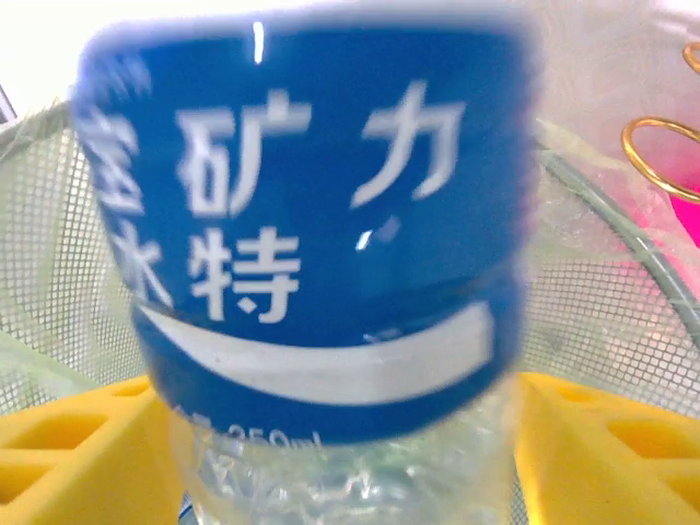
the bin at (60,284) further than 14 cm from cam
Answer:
Yes.
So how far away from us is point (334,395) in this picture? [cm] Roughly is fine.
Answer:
6 cm.
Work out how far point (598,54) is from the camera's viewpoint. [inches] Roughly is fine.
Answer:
11 in.
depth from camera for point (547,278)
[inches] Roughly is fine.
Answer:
8 in.
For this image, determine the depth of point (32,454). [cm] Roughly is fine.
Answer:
6 cm.
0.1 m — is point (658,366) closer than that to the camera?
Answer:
No.
